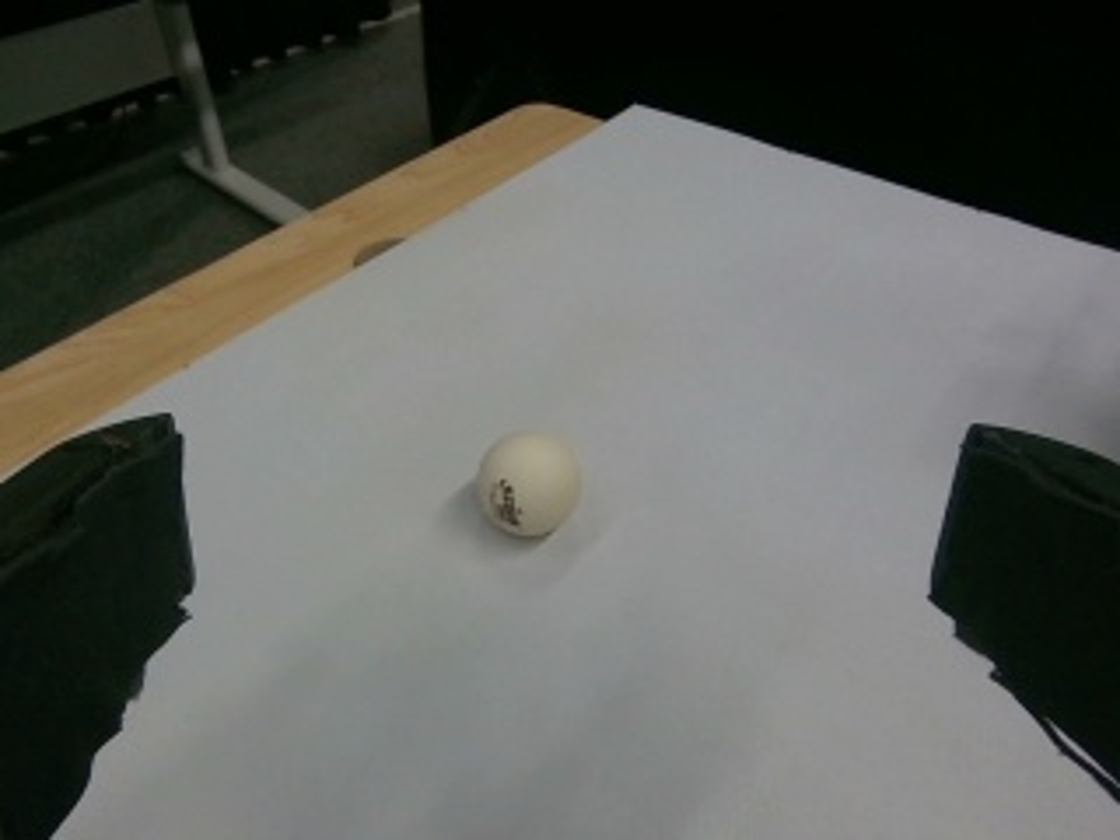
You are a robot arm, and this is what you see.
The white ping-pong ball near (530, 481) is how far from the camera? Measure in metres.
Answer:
0.276 metres
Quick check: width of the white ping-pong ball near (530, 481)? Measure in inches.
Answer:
1.5 inches
